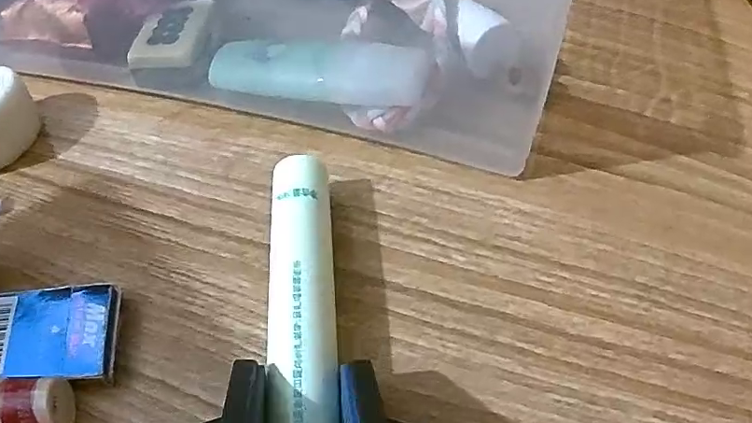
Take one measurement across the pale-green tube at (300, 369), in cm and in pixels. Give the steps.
True size ≈ 1.5 cm
Edge pixels: (267, 369), (339, 369)
Apparent size = 339 - 267 = 72 px
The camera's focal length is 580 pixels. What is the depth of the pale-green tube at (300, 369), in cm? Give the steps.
Depth = focal length · true size / apparent size = 580 · 1.5 / 72 = 12.1 cm
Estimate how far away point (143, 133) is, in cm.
19.2
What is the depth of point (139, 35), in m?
0.175
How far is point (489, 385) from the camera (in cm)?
12.6
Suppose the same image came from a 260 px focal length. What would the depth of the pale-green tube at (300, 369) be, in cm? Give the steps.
Depth = focal length · true size / apparent size = 260 · 1.5 / 72 = 5.4 cm
